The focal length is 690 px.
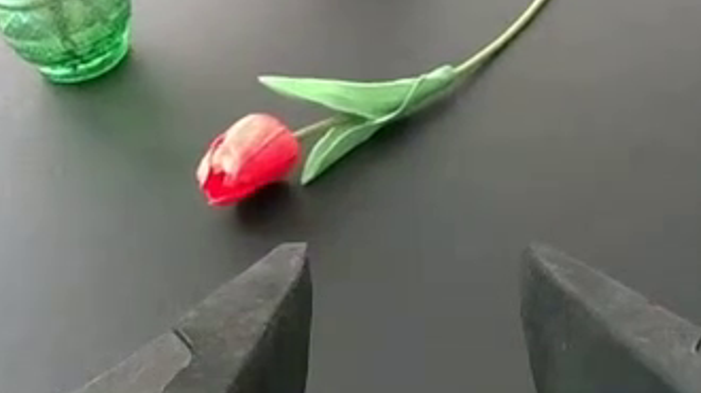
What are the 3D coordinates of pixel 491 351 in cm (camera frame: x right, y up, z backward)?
(5.1, -5.6, -25.1)

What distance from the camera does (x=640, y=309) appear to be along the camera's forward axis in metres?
0.081

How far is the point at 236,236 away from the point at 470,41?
176 millimetres

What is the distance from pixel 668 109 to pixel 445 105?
10.8cm

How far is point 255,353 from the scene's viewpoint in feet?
0.236

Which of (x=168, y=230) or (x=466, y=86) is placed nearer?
(x=168, y=230)

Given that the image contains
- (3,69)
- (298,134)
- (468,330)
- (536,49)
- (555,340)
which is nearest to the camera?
(555,340)

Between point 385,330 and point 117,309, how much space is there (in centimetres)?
10.9

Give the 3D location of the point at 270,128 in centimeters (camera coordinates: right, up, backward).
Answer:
(-3.5, 3.0, -30.2)

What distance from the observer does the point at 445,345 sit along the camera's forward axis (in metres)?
0.254

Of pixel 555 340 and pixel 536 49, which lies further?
pixel 536 49

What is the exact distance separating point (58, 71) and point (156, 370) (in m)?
0.355

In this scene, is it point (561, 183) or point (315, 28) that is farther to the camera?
point (315, 28)

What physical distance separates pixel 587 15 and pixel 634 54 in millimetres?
42

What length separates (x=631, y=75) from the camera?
0.347 m

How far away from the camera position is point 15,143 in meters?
0.361

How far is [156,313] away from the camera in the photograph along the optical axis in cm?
27.7

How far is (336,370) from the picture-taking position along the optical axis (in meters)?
0.252

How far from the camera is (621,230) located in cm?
28.2

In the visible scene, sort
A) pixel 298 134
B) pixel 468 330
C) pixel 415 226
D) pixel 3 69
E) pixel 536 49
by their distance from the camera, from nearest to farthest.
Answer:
pixel 468 330
pixel 415 226
pixel 298 134
pixel 536 49
pixel 3 69

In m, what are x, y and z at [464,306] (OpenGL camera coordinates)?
(0.043, -0.042, -0.265)

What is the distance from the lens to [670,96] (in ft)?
1.097

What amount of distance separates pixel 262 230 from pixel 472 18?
0.187m
